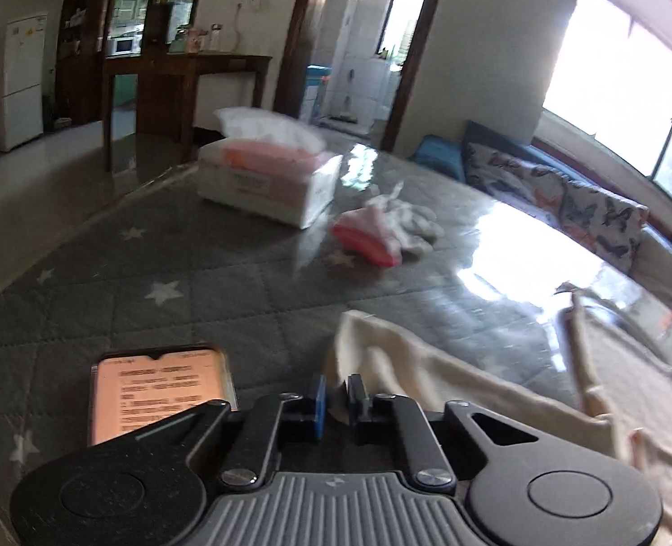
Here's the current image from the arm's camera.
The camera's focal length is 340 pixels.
Operator: Point to the tissue pack. Return JSON.
Robot: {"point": [267, 182]}
